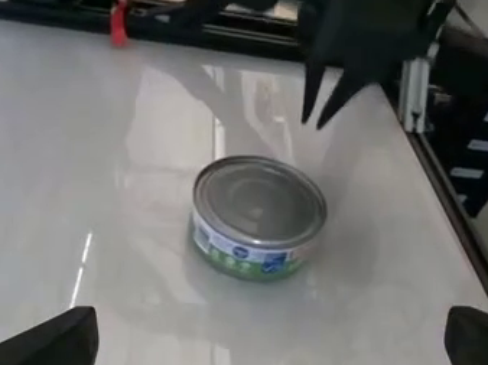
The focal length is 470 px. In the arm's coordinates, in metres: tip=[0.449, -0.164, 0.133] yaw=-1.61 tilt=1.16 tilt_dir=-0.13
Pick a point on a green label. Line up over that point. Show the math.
Green label: at (250, 258)
Spot straight below the gripper: below the image
Error right in the image ≈ 0.022 m
Error up in the image ≈ 0.128 m
Image right, in the arm's axes = (cos(yaw), sin(yaw)) = (cos(-1.61), sin(-1.61)) = (-0.039, -0.999)
Image up, in the arm's axes = (-sin(yaw), cos(yaw)) = (0.999, -0.039)
Move = error right × image right + error up × image up = 0.022 × (-0.039, -0.999) + 0.128 × (0.999, -0.039) = (0.127, -0.027) m
Goal = tip + move = (0.449, -0.164) + (0.127, -0.027) = (0.576, -0.191) m
Length of the move = √(0.127² + (-0.027)²) = 0.130 m
Lined up before the move (within 0.02 m)? 0.130 ≥ 0.02, so no
